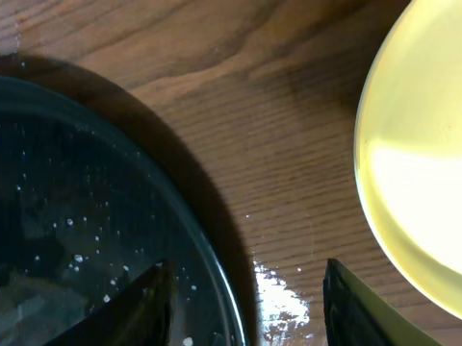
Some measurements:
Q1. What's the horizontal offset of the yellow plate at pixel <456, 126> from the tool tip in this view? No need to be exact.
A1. right: 102 millimetres

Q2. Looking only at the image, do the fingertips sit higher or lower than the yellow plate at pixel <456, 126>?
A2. lower

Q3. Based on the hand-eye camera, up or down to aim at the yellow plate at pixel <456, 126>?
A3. up

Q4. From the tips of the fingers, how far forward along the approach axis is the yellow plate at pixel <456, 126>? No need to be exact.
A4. 74 millimetres

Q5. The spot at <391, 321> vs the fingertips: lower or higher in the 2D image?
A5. lower

